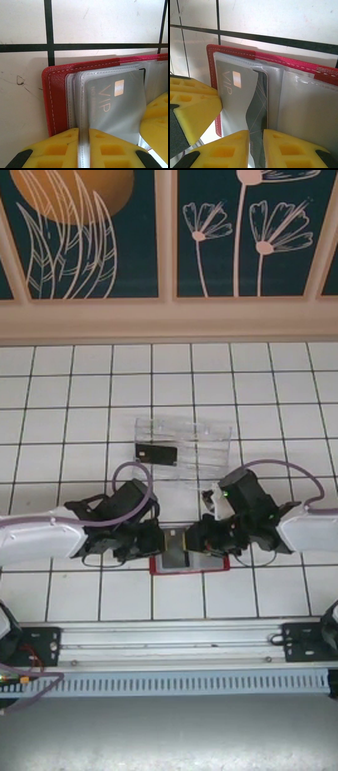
Query: Point <14, 58>: less than 49 mm from camera? Return JSON.
Result: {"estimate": false}
Query: please estimate depth for the grey credit card at <117, 108>
In millimetres, please. A rough figure will do. Return JSON.
Result: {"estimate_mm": 102}
Query: the depth at point <65, 131>? In millimetres, please. A rough figure will do. Return JSON.
Result: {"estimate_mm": 91}
Query: If I'm looking through this camera, how far away is point <106, 52>? In millimetres, please. A rough figure will do. Return JSON.
Result: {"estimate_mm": 99}
Query: From the camera, how far is point <93, 50>? In millimetres, please. A rough figure will do. Return JSON.
Result: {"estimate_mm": 93}
